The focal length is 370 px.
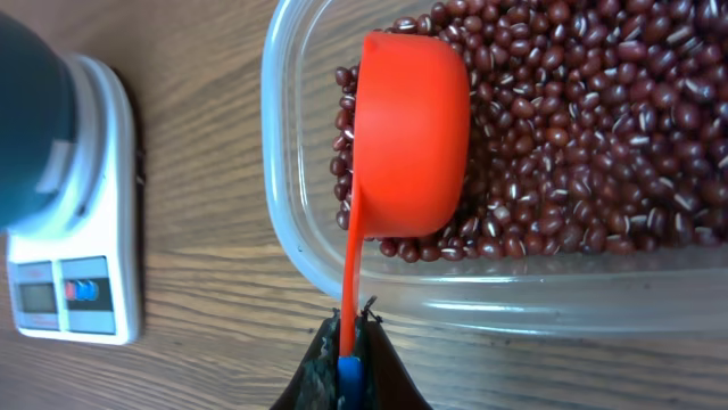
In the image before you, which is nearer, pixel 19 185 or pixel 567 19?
pixel 567 19

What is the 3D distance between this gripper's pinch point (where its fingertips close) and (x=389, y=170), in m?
0.044

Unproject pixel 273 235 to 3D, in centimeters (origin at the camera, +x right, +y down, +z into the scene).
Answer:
(-4.9, 1.8, 20.9)

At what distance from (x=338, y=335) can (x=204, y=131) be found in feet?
0.670

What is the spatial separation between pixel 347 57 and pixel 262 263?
0.123 meters

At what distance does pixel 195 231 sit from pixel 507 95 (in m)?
0.201

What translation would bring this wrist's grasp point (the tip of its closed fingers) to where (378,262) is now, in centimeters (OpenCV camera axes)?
(0.8, -0.8, 7.1)

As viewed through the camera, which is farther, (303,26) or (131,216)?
(131,216)

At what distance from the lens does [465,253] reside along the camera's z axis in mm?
130

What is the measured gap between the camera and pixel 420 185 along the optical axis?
0.325 feet

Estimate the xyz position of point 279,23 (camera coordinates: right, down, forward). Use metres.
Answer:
(-0.026, -0.058, 0.119)

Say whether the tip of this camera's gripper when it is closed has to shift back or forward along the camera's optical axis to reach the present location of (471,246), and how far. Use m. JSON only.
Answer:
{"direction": "forward", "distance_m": 0.034}

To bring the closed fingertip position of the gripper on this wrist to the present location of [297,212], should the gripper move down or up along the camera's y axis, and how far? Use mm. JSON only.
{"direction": "up", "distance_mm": 32}

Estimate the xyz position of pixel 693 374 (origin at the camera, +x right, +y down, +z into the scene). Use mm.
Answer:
(110, 57, 122)

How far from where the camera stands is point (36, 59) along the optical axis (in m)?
0.222

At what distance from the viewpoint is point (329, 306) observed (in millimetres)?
189

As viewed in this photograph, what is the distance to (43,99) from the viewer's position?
21.9 cm

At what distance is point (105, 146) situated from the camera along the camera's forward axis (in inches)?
9.95

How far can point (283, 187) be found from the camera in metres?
0.118

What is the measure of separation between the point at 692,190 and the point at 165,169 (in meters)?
0.278

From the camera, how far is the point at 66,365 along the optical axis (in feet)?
0.995

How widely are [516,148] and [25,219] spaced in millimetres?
300

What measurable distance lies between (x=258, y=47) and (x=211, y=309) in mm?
164

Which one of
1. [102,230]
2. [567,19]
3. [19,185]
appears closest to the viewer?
[567,19]

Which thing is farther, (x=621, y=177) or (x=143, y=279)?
(x=143, y=279)

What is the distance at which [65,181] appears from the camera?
242 millimetres

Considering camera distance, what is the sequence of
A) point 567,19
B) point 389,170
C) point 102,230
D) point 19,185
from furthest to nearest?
point 102,230 → point 19,185 → point 567,19 → point 389,170
